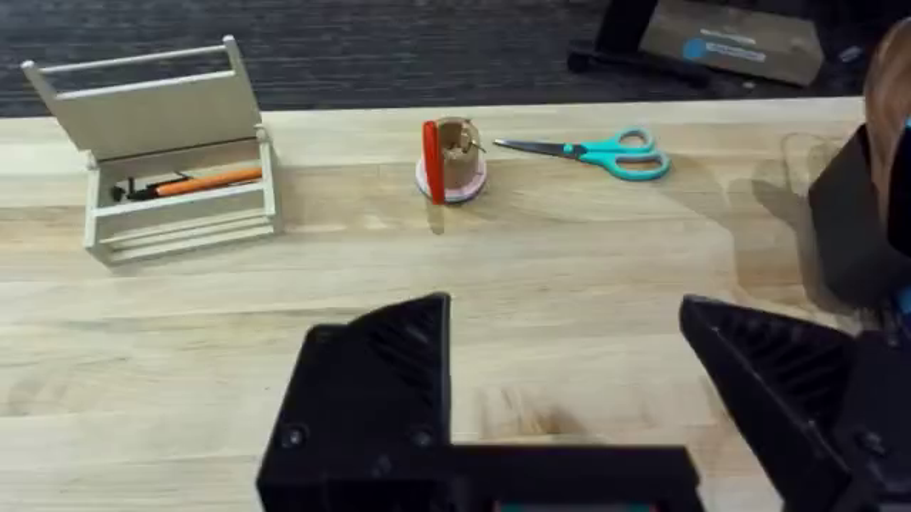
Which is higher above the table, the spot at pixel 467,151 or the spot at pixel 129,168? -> The spot at pixel 467,151.
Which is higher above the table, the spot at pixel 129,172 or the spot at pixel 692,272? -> The spot at pixel 129,172.
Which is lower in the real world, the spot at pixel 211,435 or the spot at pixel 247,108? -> The spot at pixel 211,435.
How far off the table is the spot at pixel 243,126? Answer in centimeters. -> Approximately 5.9 cm.
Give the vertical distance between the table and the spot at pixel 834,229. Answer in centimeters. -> Approximately 6.2 cm.
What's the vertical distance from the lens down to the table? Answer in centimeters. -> Approximately 49.4 cm.
